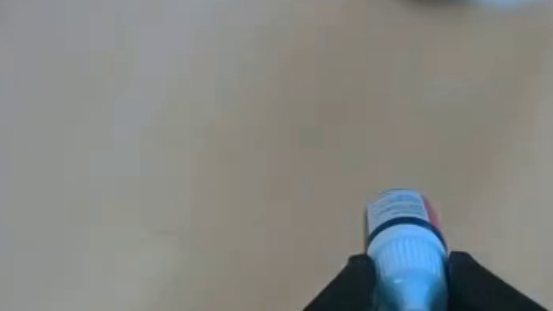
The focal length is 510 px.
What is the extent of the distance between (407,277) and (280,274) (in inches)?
4.76

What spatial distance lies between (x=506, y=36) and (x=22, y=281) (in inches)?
8.25

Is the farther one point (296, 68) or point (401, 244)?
point (296, 68)

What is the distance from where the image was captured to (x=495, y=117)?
7.65 inches

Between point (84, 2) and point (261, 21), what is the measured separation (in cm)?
6.1

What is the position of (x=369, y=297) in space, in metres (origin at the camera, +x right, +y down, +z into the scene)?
(0.015, 0.023, 0.081)

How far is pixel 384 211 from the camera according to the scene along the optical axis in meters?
0.115

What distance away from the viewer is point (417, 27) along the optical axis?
0.188 metres

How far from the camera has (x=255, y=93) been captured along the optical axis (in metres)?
0.194

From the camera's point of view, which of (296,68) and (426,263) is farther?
(296,68)

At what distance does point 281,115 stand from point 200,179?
4.0cm

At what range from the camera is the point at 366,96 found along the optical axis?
19.3 cm

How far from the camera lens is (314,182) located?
200 mm

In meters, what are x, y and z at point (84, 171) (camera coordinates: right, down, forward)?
(-0.070, 0.007, 0.200)

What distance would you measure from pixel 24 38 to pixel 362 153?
12.6cm

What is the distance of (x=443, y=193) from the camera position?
0.200 m

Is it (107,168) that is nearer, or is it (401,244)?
(401,244)

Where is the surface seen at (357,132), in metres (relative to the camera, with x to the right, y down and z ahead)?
(0.032, -0.009, 0.196)

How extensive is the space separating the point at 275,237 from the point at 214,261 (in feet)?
0.086

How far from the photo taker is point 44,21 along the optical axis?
0.190 m

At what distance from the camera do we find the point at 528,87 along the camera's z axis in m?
0.192
